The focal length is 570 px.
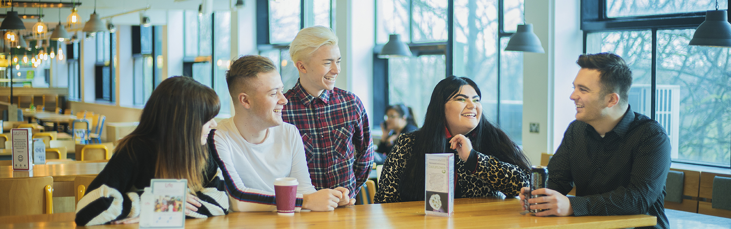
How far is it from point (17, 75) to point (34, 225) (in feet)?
72.8

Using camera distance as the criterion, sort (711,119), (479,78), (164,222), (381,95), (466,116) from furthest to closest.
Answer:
(381,95) > (479,78) > (711,119) > (466,116) > (164,222)

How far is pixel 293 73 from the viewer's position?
9445mm

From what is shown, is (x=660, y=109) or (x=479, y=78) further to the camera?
(x=479, y=78)

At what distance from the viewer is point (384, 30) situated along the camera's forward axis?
8023mm

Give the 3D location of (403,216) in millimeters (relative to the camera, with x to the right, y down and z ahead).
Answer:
(133, 355, 1980)

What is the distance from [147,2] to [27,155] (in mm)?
6381

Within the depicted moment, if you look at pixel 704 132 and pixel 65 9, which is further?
pixel 65 9

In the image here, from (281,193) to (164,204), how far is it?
0.42m

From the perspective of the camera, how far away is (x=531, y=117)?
19.2 ft

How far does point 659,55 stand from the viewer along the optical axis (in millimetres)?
5219

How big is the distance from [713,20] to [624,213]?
252cm

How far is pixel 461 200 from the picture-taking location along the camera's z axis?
2.36 metres

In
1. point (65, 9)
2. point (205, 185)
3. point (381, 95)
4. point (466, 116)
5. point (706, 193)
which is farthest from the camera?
point (65, 9)

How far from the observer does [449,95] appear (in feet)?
8.09

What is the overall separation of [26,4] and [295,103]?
8.62 meters

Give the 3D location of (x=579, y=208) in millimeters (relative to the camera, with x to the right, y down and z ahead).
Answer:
(750, 328, 1987)

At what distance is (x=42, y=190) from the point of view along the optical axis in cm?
303

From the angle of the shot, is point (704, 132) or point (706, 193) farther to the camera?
point (704, 132)

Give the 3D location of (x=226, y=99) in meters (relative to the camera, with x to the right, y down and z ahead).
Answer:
(-2.74, -0.30, 11.17)

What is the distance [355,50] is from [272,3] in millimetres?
2700

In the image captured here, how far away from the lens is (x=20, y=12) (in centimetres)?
1167

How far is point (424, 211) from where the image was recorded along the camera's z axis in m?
2.06
